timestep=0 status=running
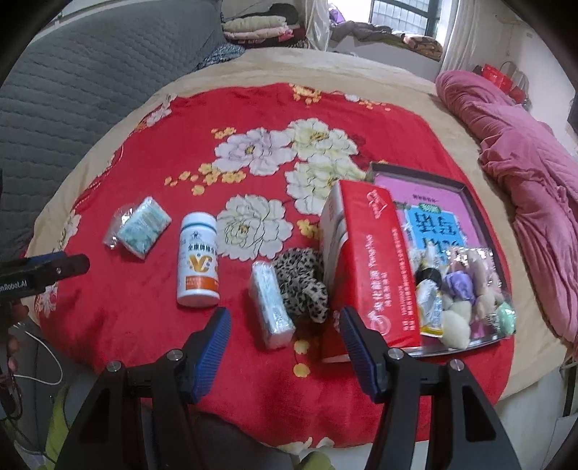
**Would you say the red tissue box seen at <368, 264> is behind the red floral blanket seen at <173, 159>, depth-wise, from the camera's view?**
No

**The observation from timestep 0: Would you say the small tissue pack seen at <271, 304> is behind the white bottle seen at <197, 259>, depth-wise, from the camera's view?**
No

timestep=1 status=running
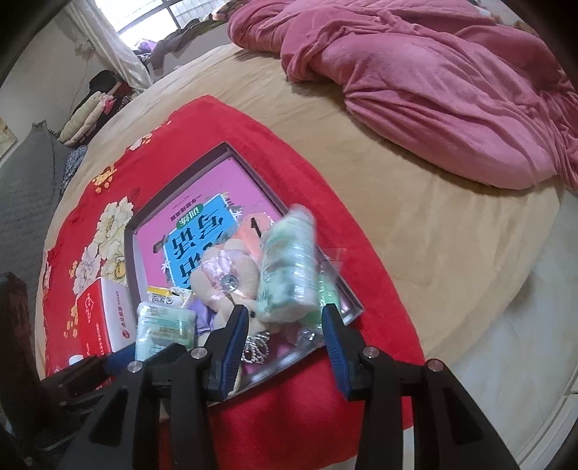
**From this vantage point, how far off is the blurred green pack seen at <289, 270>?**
14.6 centimetres

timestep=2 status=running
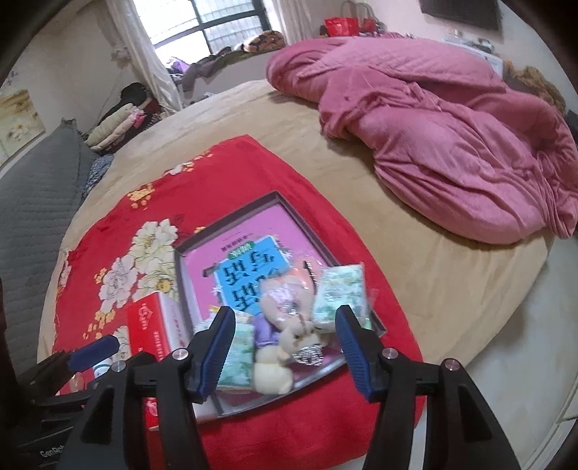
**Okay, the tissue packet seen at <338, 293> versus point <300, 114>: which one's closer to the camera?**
The tissue packet seen at <338, 293>

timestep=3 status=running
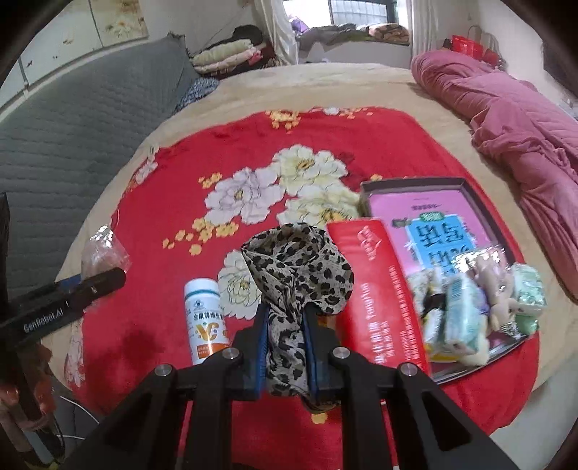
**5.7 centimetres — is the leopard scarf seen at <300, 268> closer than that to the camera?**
No

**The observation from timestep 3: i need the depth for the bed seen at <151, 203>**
45.3 centimetres

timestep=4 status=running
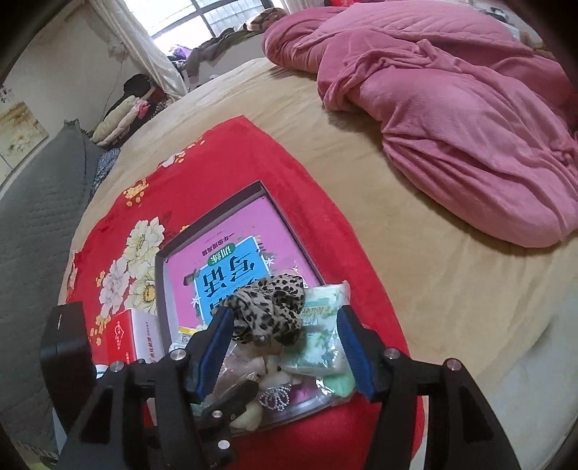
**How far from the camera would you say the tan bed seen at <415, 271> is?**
21.9 centimetres

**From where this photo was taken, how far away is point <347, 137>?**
36.8 centimetres

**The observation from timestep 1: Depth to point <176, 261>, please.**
27.0 centimetres

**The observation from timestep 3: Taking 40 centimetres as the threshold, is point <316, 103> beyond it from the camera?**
Yes

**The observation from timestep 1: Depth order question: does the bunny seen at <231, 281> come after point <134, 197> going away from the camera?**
No

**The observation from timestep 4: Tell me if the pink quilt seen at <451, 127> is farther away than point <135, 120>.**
No

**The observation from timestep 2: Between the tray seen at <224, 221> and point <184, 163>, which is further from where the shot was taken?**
Point <184, 163>

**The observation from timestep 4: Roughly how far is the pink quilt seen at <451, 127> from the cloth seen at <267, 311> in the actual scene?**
27.6 centimetres

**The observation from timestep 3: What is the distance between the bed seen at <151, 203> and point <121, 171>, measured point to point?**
42.5 centimetres

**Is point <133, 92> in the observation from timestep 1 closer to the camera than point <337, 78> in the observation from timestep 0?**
No

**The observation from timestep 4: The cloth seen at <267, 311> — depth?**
14.3 centimetres

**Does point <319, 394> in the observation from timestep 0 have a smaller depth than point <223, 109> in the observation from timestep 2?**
Yes

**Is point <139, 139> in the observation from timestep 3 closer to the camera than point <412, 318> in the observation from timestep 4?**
No

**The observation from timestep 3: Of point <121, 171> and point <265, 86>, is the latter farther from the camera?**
Yes

